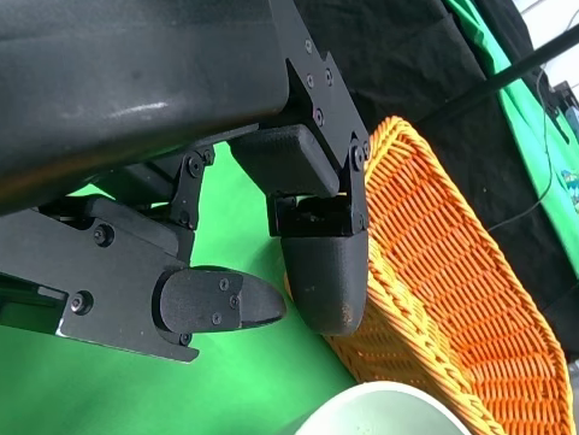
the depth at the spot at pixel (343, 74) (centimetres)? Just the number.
82.2
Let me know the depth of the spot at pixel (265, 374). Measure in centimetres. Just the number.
28.4
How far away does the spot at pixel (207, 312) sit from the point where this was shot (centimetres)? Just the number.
12.8
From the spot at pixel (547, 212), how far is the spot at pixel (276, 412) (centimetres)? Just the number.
72.0
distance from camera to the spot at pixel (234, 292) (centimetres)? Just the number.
13.8
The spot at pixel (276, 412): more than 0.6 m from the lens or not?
no
